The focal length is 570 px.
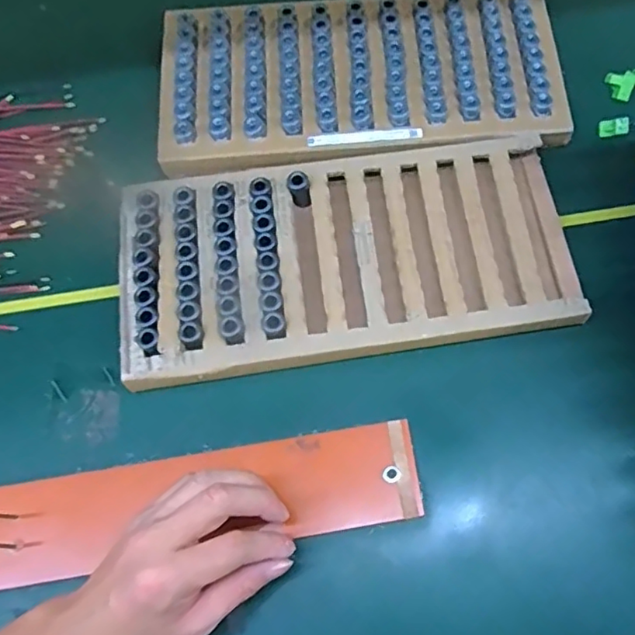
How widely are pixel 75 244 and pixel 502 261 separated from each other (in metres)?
0.363

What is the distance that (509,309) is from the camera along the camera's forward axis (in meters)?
0.427

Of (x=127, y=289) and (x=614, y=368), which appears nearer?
(x=614, y=368)

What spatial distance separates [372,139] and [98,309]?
0.271 m

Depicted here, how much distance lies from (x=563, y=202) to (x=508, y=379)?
0.170 meters

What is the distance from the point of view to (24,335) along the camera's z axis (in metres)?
0.504

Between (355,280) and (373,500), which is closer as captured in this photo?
(373,500)

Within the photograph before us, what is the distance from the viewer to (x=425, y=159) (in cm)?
49.8

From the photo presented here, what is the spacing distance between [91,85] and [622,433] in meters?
0.585

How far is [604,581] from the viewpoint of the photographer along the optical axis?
14.45 inches

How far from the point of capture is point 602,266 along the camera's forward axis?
45.3 cm

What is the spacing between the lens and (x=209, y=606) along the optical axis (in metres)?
0.353

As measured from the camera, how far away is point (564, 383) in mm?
425

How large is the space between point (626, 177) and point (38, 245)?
519 millimetres

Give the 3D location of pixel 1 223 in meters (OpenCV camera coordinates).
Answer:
(-0.270, -0.079, 0.548)

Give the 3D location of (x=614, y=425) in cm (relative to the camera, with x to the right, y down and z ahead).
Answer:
(22.9, 8.3, 40.7)

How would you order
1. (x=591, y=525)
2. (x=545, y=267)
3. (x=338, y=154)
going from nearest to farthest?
(x=591, y=525) < (x=545, y=267) < (x=338, y=154)

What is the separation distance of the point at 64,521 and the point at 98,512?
0.97 inches

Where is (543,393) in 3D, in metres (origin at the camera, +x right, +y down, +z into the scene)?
(0.178, 0.059, 0.426)

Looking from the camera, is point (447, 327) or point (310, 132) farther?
point (310, 132)

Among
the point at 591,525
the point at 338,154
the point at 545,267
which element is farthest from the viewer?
the point at 338,154

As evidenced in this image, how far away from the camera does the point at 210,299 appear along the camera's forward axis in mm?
461

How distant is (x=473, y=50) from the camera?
529 mm
